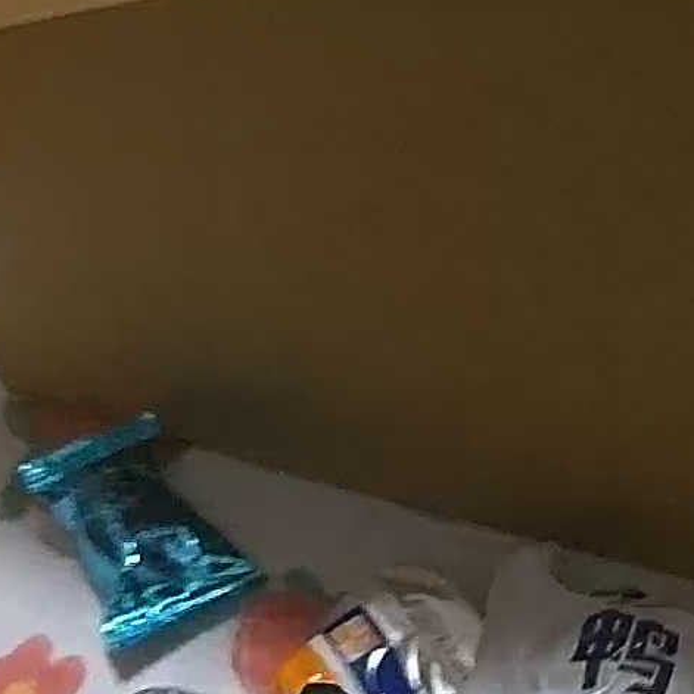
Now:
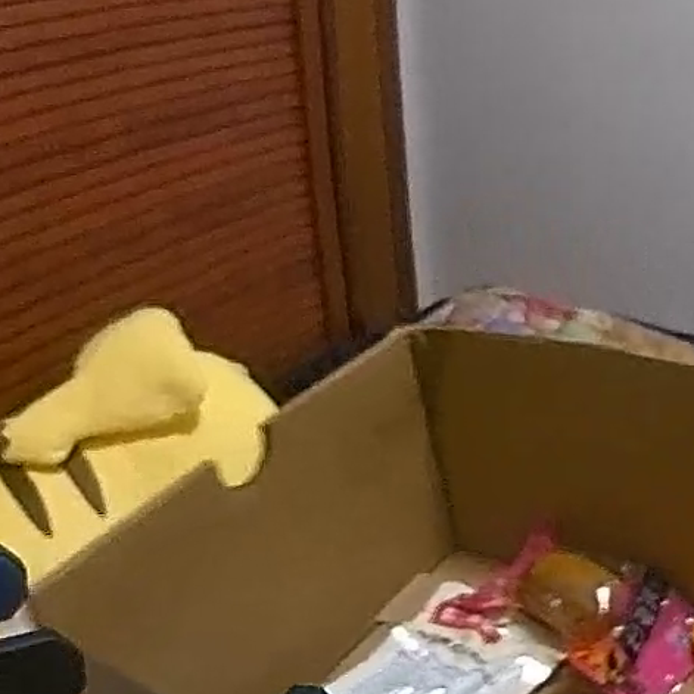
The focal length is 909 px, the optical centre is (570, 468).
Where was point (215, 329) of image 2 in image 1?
hidden
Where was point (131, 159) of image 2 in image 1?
out of view
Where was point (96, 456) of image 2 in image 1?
hidden
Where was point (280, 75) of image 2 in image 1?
out of view
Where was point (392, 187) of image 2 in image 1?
out of view
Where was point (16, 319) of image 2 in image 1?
out of view
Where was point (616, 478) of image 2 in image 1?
out of view
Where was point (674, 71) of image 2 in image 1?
out of view
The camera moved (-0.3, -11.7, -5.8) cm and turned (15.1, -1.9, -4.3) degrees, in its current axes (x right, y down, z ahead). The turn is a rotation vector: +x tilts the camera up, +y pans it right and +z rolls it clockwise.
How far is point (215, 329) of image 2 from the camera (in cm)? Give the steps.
Match in image 1: hidden, so can't triangulate
Depth by eye ≈ 112.2 cm
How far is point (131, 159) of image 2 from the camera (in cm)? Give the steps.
Match in image 1: out of view, so can't triangulate
Depth by eye ≈ 93.1 cm
